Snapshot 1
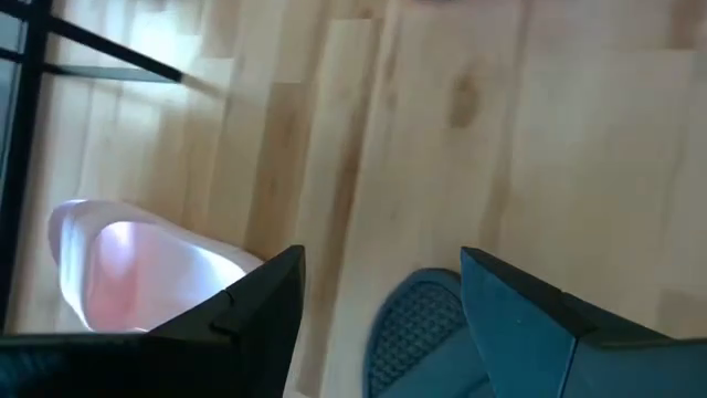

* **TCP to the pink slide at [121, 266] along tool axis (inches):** 8.0
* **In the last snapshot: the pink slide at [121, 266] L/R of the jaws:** left
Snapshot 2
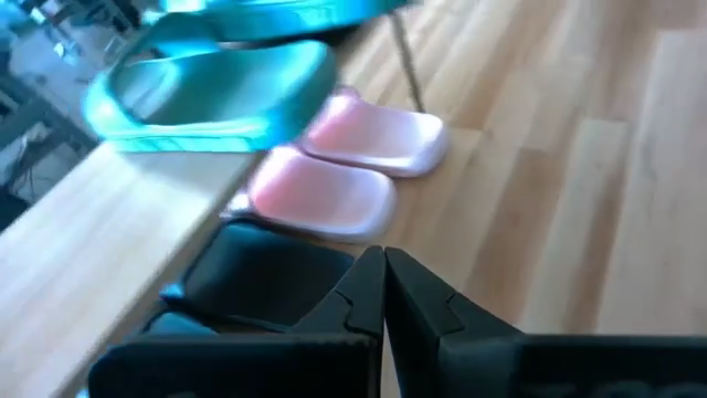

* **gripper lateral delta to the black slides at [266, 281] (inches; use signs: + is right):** -3.7
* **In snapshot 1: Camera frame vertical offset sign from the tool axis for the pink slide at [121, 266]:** down
